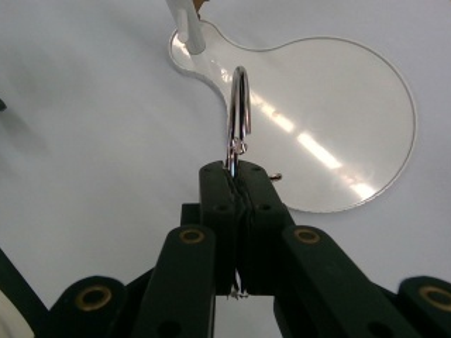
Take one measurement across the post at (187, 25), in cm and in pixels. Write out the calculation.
True span ≈ 2.2 cm
Edges: (177, 29), (200, 21)
Span in pixels = √((200 − 177)² + (29 − 21)²) = 24 px
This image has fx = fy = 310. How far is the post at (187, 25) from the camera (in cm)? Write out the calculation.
Depth = focal length × true span / span in pixels = 310 × 2.2 / 24 = 28.4 cm
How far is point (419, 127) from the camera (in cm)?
28.2
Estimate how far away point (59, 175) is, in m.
0.34
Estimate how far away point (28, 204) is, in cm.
34.6
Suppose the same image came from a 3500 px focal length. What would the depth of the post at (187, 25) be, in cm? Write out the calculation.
Depth = focal length × true span / span in pixels = 3500 × 2.2 / 24 = 320.8 cm
